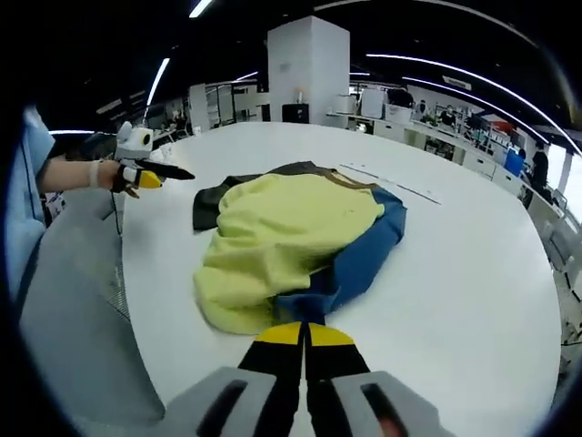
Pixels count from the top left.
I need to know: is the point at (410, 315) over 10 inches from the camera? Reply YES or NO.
NO
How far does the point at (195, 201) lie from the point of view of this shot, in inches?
13.5 inches, roughly.
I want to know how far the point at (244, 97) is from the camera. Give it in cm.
The camera is 441.6 centimetres from the point at (244, 97).
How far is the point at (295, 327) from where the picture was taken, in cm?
Looks like 9.7 centimetres.
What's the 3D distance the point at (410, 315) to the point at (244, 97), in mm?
It comes to 6089 millimetres.
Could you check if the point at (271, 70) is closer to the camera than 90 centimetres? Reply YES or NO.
NO
